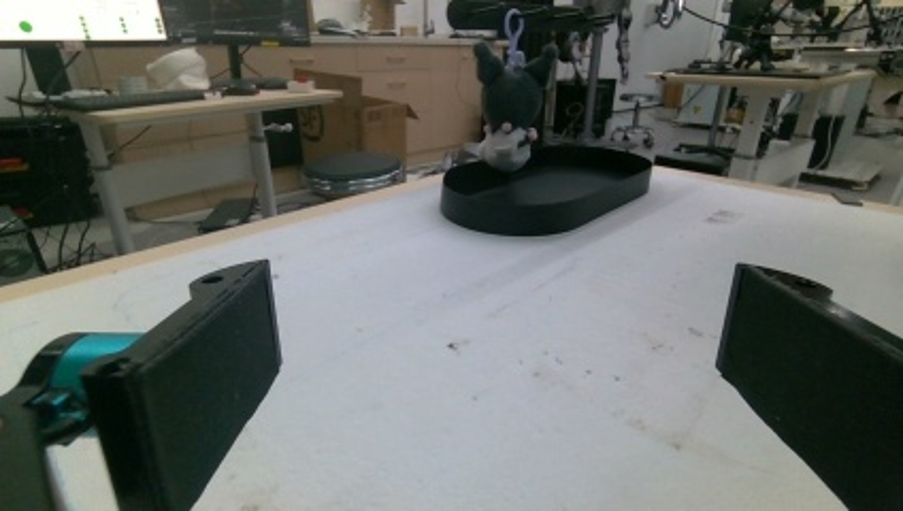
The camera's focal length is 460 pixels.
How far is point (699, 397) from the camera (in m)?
0.22
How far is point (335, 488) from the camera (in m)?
0.18
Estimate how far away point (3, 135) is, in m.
1.91
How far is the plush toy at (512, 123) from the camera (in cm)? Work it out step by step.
Physical size ≈ 11.3 cm
Endpoints: (511, 171), (515, 60)
Size in the image = √((515 − 511)² + (171 − 60)²) = 111 px
Depth = focal length × physical size / size in the image = 460 × 11.3 / 111 = 46.8 cm
